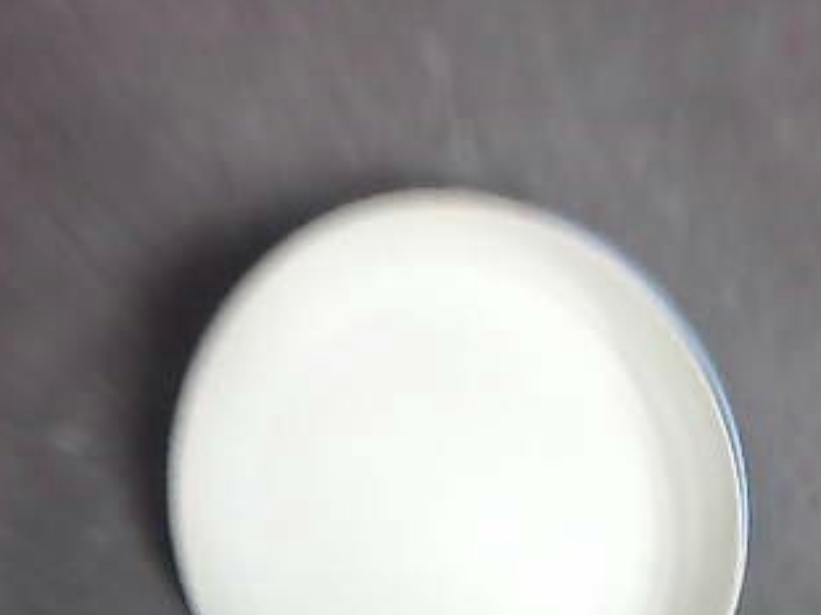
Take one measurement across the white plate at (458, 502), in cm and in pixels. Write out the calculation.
Real size ≈ 20.1 cm
Opposite edges: (178, 425), (739, 585)
Apparent size = √((739 - 178)² + (585 - 425)²) = 583 px
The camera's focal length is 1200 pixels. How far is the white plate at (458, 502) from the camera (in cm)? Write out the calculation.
Depth = focal length · real size / apparent size = 1200 · 20.1 / 583 = 41.4 cm
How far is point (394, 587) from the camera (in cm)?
40.1
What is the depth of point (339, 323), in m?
0.397
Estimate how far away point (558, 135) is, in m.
0.456
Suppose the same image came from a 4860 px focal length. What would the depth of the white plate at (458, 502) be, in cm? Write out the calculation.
Depth = focal length · real size / apparent size = 4860 · 20.1 / 583 = 167.6 cm
